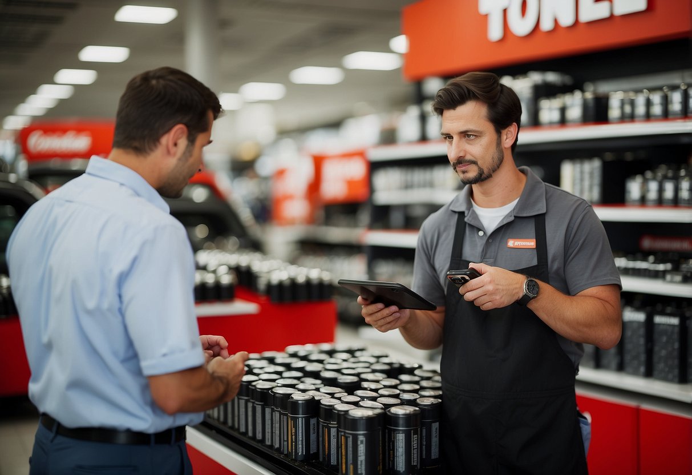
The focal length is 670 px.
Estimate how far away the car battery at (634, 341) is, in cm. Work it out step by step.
Opposite edges: (637, 308), (636, 375)
True size ≈ 36.1 cm
Apparent size = √((637 − 636)² + (375 − 308)²) = 67 px
Distance from the camera = focal length × true size ÷ apparent size = 670 × 36.1 ÷ 67 = 361.0 cm
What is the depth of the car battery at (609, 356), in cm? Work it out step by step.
Opposite edges: (620, 341), (619, 371)
True size ≈ 16.2 cm
Apparent size = √((620 − 619)² + (371 − 341)²) = 30 px
Distance from the camera = focal length × true size ÷ apparent size = 670 × 16.2 ÷ 30 = 361.8 cm
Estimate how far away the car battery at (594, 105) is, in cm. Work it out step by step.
Opposite edges: (594, 92), (594, 122)
True size ≈ 17.3 cm
Apparent size = 122 − 92 = 30 px
Distance from the camera = focal length × true size ÷ apparent size = 670 × 17.3 ÷ 30 = 386.4 cm
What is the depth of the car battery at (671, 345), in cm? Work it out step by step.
Opposite edges: (669, 307), (669, 382)
True size ≈ 38.6 cm
Apparent size = 382 − 307 = 75 px
Distance from the camera = focal length × true size ÷ apparent size = 670 × 38.6 ÷ 75 = 344.8 cm
